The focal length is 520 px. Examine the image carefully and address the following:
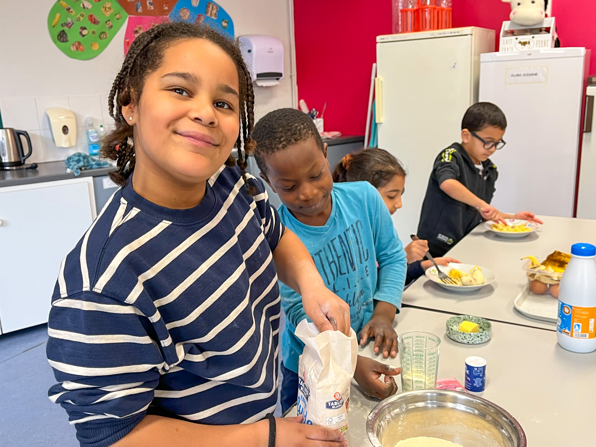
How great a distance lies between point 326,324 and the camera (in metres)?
0.77

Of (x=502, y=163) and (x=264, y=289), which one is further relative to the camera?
(x=502, y=163)

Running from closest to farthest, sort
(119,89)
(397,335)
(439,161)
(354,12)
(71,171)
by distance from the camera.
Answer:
(119,89), (397,335), (439,161), (71,171), (354,12)

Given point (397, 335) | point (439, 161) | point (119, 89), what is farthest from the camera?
point (439, 161)

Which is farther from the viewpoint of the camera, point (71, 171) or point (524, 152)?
point (524, 152)

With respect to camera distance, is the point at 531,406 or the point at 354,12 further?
the point at 354,12

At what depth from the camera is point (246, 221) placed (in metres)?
0.87

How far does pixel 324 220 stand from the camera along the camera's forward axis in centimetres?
129

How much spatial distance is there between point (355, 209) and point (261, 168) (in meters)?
0.28

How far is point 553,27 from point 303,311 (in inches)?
113

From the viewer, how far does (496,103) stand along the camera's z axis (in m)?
3.32

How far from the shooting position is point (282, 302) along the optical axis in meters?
1.25

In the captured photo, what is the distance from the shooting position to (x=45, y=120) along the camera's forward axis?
10.6 feet

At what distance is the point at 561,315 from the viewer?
1063mm

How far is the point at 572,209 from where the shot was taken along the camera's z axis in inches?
127

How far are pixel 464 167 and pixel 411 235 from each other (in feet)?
2.57

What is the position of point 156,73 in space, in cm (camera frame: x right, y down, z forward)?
(-19, -20, 70)

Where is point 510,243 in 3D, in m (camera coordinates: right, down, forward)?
(0.77, 0.07, 1.88)

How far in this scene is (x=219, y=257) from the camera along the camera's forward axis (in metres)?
0.75

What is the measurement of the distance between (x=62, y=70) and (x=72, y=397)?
3.21 meters

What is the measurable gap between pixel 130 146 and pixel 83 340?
1.11 ft

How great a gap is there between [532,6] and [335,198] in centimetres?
264

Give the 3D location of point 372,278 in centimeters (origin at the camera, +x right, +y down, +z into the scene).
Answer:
(20, 14, 135)
